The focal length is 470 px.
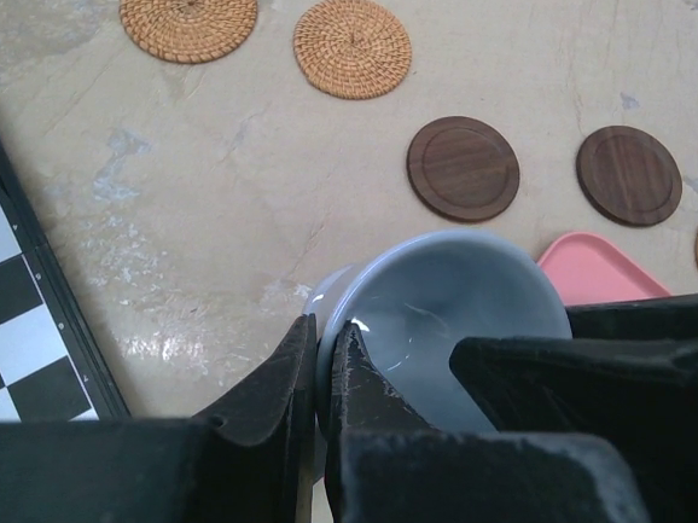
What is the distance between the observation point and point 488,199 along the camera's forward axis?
0.35 metres

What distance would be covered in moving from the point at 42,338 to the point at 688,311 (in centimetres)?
31.6

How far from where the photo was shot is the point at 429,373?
180 millimetres

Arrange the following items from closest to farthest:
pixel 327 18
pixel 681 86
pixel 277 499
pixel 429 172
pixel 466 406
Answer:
pixel 277 499
pixel 466 406
pixel 429 172
pixel 327 18
pixel 681 86

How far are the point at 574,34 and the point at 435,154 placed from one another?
0.20 meters

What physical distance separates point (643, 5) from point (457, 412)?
47.4cm

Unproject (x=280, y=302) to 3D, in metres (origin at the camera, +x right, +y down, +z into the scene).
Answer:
(-0.046, 0.028, 0.322)

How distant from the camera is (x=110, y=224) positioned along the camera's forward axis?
1.063 ft

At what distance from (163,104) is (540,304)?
0.32m

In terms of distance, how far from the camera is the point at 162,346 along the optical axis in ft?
1.00

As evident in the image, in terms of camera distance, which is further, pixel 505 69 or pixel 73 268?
pixel 505 69

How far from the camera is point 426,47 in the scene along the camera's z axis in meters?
0.40

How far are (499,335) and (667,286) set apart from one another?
274mm

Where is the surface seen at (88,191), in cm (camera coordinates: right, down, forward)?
(-18.2, -4.9, 32.9)

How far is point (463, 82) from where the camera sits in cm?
39.1

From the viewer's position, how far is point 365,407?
81mm

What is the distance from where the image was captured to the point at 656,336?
0.446ft

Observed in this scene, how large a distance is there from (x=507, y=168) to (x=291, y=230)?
0.17 meters

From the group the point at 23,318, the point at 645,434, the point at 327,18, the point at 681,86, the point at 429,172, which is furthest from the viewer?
the point at 681,86

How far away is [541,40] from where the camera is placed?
41.4cm

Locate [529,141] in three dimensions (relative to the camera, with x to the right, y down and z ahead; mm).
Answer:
(148, -98, 381)

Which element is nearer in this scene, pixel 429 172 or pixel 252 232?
pixel 252 232

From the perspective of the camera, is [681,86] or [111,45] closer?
[111,45]
